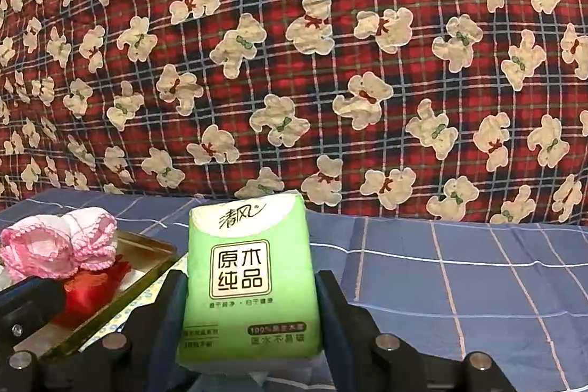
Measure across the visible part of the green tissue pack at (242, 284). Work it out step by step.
True span ≈ 4.4 cm
Opposite edges: (188, 291), (313, 276)
Apparent span = √((313 - 188)² + (291 - 276)²) = 126 px
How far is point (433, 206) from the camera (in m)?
0.396
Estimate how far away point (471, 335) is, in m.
0.195
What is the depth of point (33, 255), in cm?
17.5
